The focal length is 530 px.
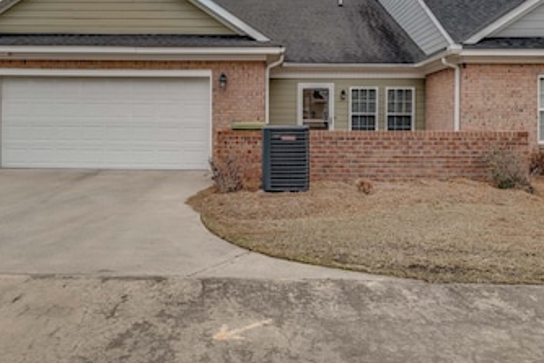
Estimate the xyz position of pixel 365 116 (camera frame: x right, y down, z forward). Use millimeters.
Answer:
(2728, -1932, 15481)

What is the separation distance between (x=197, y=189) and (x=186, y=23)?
5181mm

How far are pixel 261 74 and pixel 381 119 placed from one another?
14.6 feet

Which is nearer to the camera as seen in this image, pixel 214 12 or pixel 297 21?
pixel 214 12

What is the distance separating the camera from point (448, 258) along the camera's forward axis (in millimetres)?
5657

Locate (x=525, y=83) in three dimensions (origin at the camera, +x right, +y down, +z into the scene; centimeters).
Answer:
(599, -233, 1253)

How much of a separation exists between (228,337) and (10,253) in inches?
127

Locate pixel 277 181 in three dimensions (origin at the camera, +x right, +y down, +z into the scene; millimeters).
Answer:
(95, -24, 9260)

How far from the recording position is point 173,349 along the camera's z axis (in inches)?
147

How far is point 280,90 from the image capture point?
1530cm

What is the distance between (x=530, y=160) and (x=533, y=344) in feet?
27.9

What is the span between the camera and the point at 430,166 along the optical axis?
33.8 feet

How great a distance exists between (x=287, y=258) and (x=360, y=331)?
1.72 m

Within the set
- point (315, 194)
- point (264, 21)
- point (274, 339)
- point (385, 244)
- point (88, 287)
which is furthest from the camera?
point (264, 21)

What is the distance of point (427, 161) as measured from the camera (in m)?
10.3

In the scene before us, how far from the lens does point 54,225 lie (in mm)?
7181

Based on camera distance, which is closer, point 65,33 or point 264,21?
point 65,33

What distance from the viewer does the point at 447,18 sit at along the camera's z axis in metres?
13.9

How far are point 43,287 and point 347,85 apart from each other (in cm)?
1193

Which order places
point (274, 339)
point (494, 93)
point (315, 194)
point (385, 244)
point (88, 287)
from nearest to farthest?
point (274, 339), point (88, 287), point (385, 244), point (315, 194), point (494, 93)

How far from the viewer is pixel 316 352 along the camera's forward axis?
3.71 m

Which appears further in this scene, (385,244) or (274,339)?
(385,244)

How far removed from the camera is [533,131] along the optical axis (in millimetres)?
12600
